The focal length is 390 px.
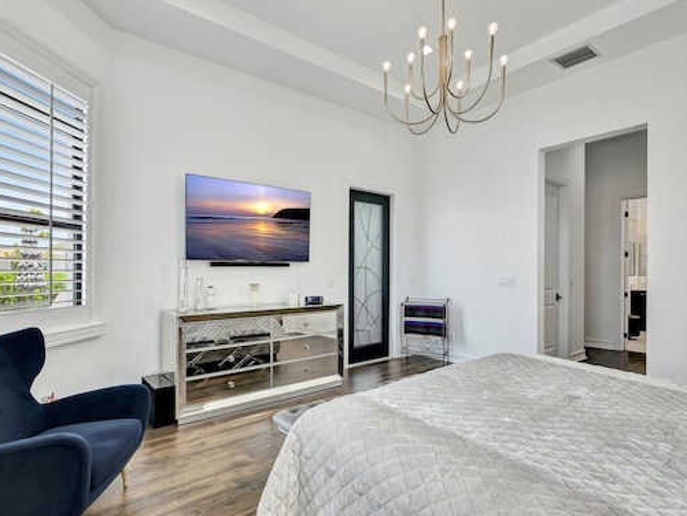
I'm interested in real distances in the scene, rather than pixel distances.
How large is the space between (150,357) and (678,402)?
346 cm

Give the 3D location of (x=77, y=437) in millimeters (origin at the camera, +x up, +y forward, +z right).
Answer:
(-717, 1473, -1068)

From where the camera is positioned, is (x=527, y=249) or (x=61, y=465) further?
(x=527, y=249)

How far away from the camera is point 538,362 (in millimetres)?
2420

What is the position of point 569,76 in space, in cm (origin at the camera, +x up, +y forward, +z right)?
(187, 421, 232)

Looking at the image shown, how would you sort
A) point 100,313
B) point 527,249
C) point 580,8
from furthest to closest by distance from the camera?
point 527,249 → point 580,8 → point 100,313

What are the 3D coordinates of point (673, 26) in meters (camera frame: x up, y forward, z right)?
(1.89, 3.41, 2.70)

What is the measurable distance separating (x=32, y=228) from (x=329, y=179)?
3034mm

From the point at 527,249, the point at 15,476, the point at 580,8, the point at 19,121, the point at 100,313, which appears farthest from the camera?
the point at 527,249

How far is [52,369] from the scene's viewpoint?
2.46m

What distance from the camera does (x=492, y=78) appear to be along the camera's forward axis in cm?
431

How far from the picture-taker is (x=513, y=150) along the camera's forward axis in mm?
4677

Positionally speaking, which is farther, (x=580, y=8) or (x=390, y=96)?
(x=390, y=96)

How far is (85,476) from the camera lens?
1.47 m

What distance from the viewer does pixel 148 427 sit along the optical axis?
287 centimetres

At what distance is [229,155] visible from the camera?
3.80 meters

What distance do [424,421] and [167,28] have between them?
11.4 ft

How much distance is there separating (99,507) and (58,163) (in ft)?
6.95

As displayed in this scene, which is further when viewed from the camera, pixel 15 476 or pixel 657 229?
pixel 657 229

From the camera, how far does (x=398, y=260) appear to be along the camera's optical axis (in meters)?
5.38

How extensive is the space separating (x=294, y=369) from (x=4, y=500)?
2.46m

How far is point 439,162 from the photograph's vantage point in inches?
214

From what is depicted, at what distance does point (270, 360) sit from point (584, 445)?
2657 millimetres
